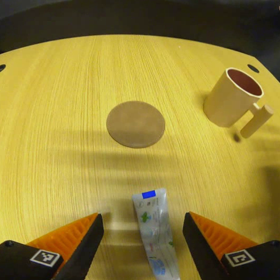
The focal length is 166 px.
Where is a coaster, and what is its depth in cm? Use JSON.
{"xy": [136, 124], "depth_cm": 24.3}
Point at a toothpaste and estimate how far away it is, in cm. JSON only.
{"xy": [155, 238], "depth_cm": 16.9}
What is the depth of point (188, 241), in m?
0.123
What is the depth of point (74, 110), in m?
0.241
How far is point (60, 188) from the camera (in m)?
0.186
